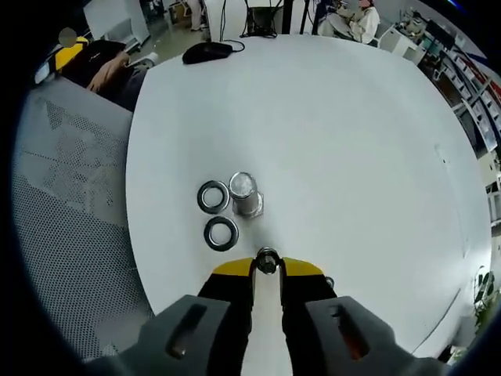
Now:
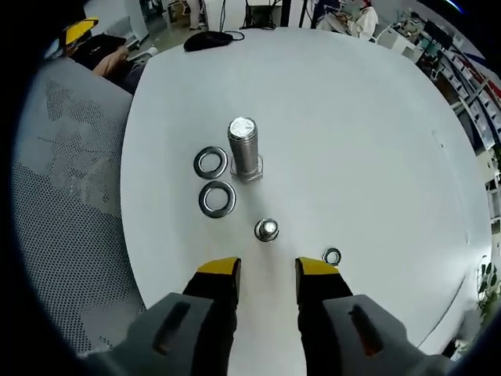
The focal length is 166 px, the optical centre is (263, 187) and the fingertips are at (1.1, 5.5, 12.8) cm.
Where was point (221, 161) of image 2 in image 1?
[223, 197]
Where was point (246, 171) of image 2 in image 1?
[247, 211]
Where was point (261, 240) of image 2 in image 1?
[262, 270]
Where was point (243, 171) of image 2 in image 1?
[245, 211]
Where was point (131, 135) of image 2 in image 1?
[133, 158]
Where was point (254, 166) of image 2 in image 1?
[255, 206]
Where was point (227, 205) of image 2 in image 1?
[230, 240]
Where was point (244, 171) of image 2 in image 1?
[246, 210]
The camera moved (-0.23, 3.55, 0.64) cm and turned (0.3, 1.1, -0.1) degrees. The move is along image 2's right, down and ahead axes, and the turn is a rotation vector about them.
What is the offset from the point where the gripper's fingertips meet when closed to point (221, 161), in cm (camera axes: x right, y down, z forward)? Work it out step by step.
In image 1: (223, 197)
Lens distortion: small
Without the rotation = (223, 197) rotated by (-0.3, -1.1, 0.1) degrees = (220, 198)
Parallax in y = 198 - 161 = 37 px
Pixels from centre = 198 - 187 = 11 px
Depth = (focal length × move down - pixels from centre × move ahead) / parallax = (166 × 3.55 - 11 × 0.64) / 37 = (589.3 - 7.04) / 37 = 582.26 / 37 = 15.7 cm
Right of the camera = (x - centre x) × depth / focal length = (221 - 263) × 15.7 / 166 = -4.0 cm
Down from the camera = (y - centre y) × depth / focal length = (161 - 187) × 15.7 / 166 = -2.5 cm
Offset = (right, down, depth) - fingertips = (-4.0, -2.5, 15.7) - (1.1, 5.5, 12.8) = (-5.1, -8.0, 2.9) cm
Between the fingers? no
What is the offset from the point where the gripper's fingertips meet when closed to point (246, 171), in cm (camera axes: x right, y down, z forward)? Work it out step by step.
In image 1: (247, 211)
Lens distortion: small
Without the rotation = (247, 211) rotated by (-0.3, -1.1, 0.1) degrees = (244, 212)
Parallax in y = 212 - 171 = 41 px
Pixels from centre = 212 - 187 = 25 px
Depth = (focal length × move down - pixels from centre × move ahead) / parallax = (166 × 3.55 - 25 × 0.64) / 41 = (589.3 - 16) / 41 = 573.3 / 41 = 14.0 cm
Right of the camera = (x - centre x) × depth / focal length = (246 - 263) × 14.0 / 166 = -1.4 cm
Down from the camera = (y - centre y) × depth / focal length = (171 - 187) × 14.0 / 166 = -1.3 cm
Offset = (right, down, depth) - fingertips = (-1.4, -1.3, 14.0) - (1.1, 5.5, 12.8) = (-2.5, -6.8, 1.2) cm
Between the fingers? no
